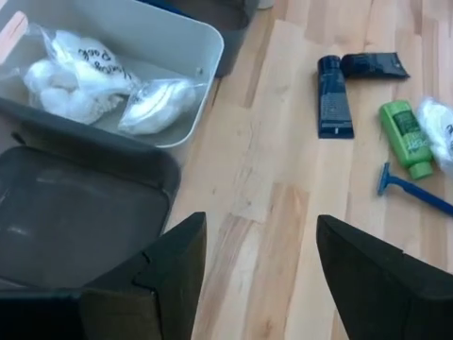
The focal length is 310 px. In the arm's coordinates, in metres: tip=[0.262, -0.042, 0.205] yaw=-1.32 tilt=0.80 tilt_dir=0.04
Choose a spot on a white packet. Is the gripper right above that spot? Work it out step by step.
White packet: at (436, 116)
Going straight down, the gripper lands at: (202, 279)
Offset right in the picture ≈ 0.257 m
Offset up in the picture ≈ 0.177 m
Picture right, in the arm's axes = (cos(yaw), sin(yaw)) = (cos(-1.32), sin(-1.32)) = (0.248, -0.969)
Picture up, in the arm's axes = (-sin(yaw), cos(yaw)) = (0.969, 0.248)
Move = offset right × picture right + offset up × picture up = 0.257 × (0.248, -0.969) + 0.177 × (0.969, 0.248) = (0.235, -0.205) m
Target = tip + move = (0.262, -0.042) + (0.235, -0.205) = (0.497, -0.247) m
Distance to move = √(0.235² + (-0.205)²) = 0.312 m
Lined up (within 0.02 m)? 0.312 ≥ 0.02, so no
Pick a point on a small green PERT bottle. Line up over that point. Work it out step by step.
Small green PERT bottle: at (407, 137)
Going straight down, the gripper lands at: (202, 279)
Offset right in the picture ≈ 0.229 m
Offset up in the picture ≈ 0.157 m
Picture right, in the arm's axes = (cos(yaw), sin(yaw)) = (cos(-1.32), sin(-1.32)) = (0.248, -0.969)
Picture up, in the arm's axes = (-sin(yaw), cos(yaw)) = (0.969, 0.248)
Move = offset right × picture right + offset up × picture up = 0.229 × (0.248, -0.969) + 0.157 × (0.969, 0.248) = (0.209, -0.183) m
Target = tip + move = (0.262, -0.042) + (0.209, -0.183) = (0.471, -0.225) m
Distance to move = √(0.209² + (-0.183)²) = 0.278 m
Already lined up (within 0.02 m)? 0.278 ≥ 0.02, so no
